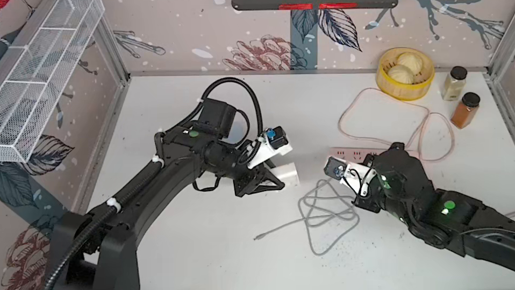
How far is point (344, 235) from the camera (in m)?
0.898
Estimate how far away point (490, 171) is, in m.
1.005
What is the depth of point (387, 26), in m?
1.183
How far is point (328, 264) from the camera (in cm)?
85.9
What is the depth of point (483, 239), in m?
0.525
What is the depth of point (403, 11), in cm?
114.4
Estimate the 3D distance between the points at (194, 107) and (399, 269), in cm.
56.4
